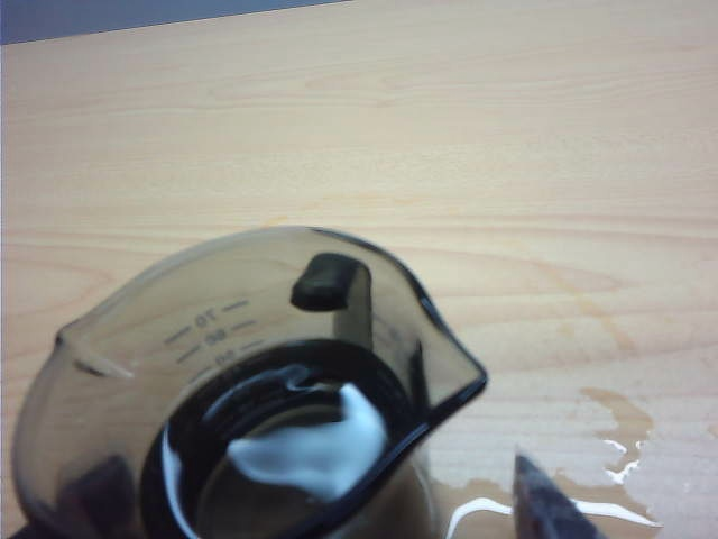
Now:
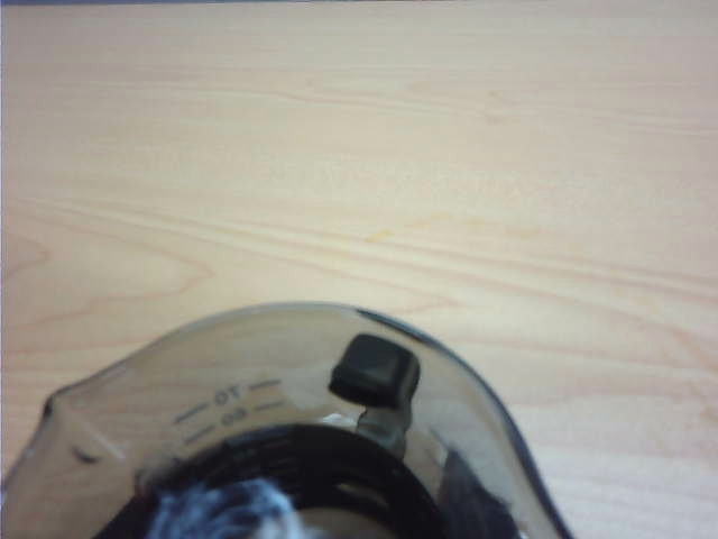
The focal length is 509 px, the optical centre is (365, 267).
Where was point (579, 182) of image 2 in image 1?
[459, 149]
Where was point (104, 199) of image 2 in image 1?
[6, 225]
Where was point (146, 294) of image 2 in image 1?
[46, 306]
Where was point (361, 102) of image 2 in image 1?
[261, 104]
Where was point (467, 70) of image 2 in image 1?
[361, 63]
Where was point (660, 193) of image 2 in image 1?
[530, 149]
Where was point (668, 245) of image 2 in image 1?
[535, 192]
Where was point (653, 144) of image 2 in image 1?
[527, 107]
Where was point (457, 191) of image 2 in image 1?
[348, 172]
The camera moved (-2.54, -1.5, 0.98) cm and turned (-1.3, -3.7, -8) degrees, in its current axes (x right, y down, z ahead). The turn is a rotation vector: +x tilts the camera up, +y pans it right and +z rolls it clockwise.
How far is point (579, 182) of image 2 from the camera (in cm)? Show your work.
Same point in image 1: (459, 149)
Lens distortion: small
With the camera's turn undone = (459, 149) rotated by (1.3, 3.7, 8) degrees = (511, 152)
Parallax in x = 511 − 579 = -68 px
Pixels from centre = 511 − 365 = 146 px
Depth = (focal length × move right − pixels from centre × move ahead) ÷ parallax = (509 × (-2.54) − 146 × 0.98) ÷ (-68) = (-1292.86 − 143.08) ÷ (-68) = -1435.94 ÷ (-68) = 21.1 cm
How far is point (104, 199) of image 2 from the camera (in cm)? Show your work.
Same point in image 1: (6, 225)
Lens distortion: small
With the camera's turn undone = (6, 225) rotated by (1.3, 3.7, 8) degrees = (62, 170)
Parallax in x = 62 − 104 = -42 px
Pixels from centre = 62 − 365 = -303 px
Depth = (focal length × move right − pixels from centre × move ahead) ÷ parallax = (509 × (-2.54) − (-303) × 0.98) ÷ (-42) = (-1292.86 − (-296.94)) ÷ (-42) = -995.92 ÷ (-42) = 23.7 cm
